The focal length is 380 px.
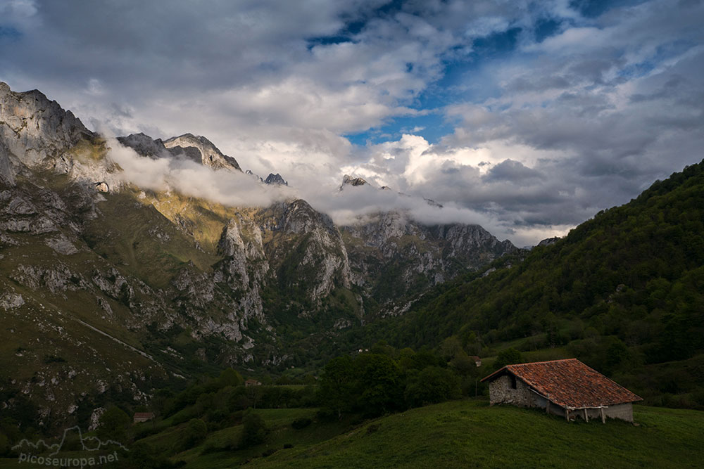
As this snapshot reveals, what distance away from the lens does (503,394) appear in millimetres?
41844

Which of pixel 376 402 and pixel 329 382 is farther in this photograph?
pixel 329 382

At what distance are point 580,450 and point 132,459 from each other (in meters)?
67.4

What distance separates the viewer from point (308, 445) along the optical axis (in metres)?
58.6

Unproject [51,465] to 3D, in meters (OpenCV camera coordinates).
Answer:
(-56.86, 43.86, 71.19)

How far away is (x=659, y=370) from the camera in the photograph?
72.8 meters

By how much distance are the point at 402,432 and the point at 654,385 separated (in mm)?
56951

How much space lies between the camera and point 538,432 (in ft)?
105

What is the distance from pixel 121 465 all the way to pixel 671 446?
7502cm

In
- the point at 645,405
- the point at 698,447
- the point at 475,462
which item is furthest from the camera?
the point at 645,405

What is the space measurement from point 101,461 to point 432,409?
57.3 metres

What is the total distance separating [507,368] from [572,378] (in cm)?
789

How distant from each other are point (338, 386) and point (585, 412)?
46208mm

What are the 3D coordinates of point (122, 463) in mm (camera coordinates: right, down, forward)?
(-38159, 38217, 62594)

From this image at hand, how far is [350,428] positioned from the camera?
6012cm

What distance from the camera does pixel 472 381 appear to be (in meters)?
69.6

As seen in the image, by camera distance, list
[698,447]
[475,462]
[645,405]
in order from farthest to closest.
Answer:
1. [645,405]
2. [698,447]
3. [475,462]

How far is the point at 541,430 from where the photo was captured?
3241 cm

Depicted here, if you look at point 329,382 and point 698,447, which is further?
point 329,382

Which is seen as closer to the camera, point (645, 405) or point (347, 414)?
point (645, 405)

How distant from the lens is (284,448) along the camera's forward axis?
61.2 meters

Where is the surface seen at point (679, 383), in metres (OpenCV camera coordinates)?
(57.47, 26.23, 66.06)

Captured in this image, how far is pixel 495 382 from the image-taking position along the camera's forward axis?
43.1m
